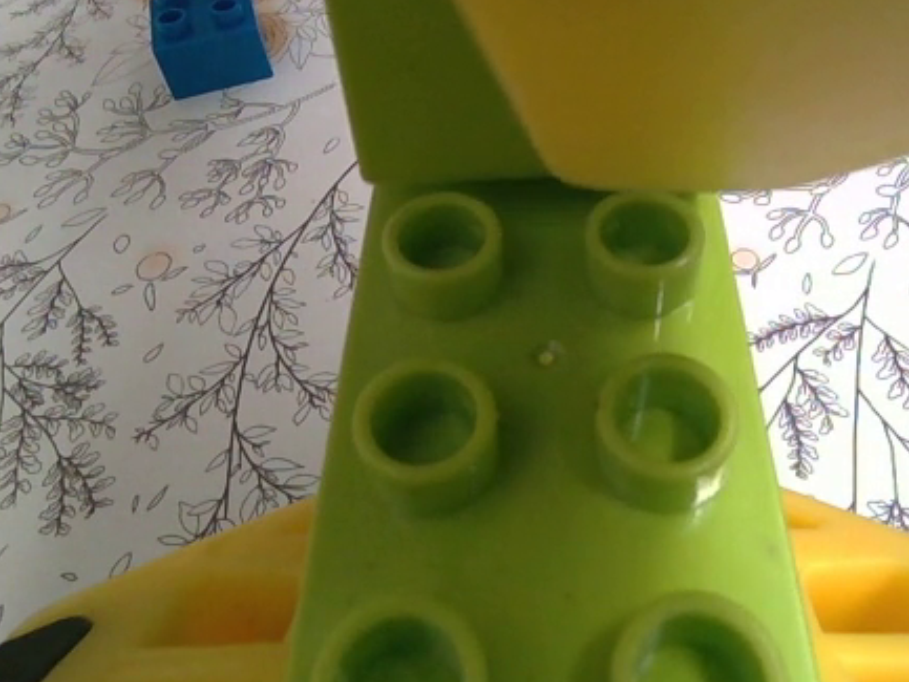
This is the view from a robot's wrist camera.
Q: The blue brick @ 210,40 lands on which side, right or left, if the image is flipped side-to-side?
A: right
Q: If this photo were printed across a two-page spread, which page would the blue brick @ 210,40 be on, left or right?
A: left
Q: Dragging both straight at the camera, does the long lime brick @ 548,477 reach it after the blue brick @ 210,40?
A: no
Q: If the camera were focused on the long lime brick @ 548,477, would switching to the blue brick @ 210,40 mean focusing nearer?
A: no
